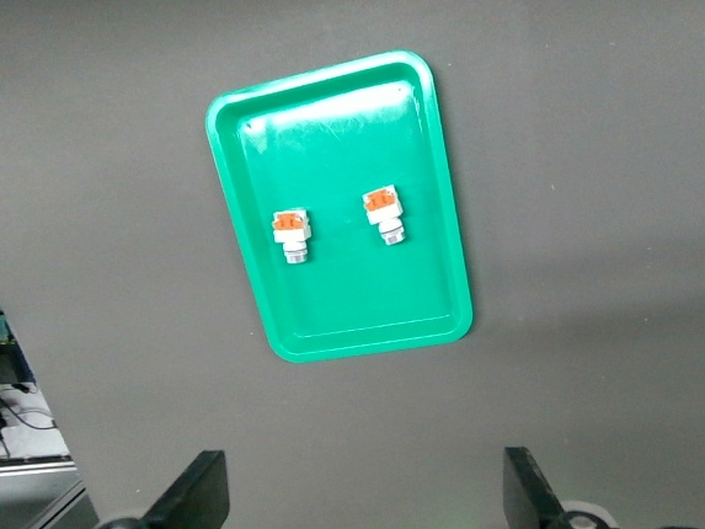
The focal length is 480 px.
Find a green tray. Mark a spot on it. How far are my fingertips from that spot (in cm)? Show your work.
Where the fingertips would meet: at (367, 480), depth ≈ 16.4 cm
Green tray: at (313, 140), depth ≈ 55.7 cm
Ahead = object depth - fingertip depth = 55.7 - 16.4 = 39.3 cm
Right of the fingertips ≈ -8.8 cm
Down from the fingertips ≈ -24.9 cm
Distance = sqrt(ahead^2 + right^2 + down^2) = sqrt(39.3^2 + (-8.8)^2 + (-24.9)^2) = 47.3 cm
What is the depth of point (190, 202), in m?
0.601
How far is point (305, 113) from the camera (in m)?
0.548
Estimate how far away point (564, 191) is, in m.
0.538
